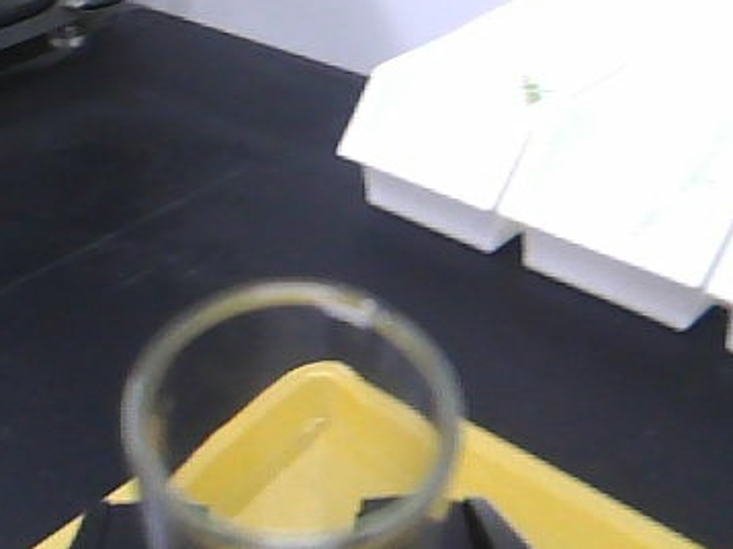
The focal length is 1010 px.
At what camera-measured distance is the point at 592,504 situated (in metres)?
0.538

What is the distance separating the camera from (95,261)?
0.818m

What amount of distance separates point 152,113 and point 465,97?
13.35 inches

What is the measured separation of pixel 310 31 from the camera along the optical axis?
1148 mm

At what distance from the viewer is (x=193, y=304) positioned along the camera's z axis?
0.758 meters

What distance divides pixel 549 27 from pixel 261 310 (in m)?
0.868

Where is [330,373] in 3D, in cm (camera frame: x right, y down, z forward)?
(-0.4, 1.0, 10.6)

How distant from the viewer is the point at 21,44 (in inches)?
46.36

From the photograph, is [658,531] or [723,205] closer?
[658,531]

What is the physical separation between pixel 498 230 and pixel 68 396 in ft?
1.127

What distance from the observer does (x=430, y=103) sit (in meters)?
0.885

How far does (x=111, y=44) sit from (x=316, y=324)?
119.4 cm

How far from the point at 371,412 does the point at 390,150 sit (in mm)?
725

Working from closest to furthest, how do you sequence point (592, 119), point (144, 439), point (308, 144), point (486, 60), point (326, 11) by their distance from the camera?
point (144, 439) < point (592, 119) < point (486, 60) < point (308, 144) < point (326, 11)

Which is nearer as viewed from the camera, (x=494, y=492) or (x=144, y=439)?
(x=144, y=439)

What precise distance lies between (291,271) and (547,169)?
20.4cm

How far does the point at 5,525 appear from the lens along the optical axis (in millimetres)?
580

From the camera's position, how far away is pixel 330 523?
0.491m

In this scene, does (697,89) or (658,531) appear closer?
(658,531)

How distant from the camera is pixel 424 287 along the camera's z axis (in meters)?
0.774

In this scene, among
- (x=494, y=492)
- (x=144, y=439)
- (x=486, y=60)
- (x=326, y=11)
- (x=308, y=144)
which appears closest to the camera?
(x=144, y=439)

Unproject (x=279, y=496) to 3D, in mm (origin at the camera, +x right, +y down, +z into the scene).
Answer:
(-44, 112, 510)

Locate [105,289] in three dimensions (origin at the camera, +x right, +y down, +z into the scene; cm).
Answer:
(-20.3, 1.2, 78.3)
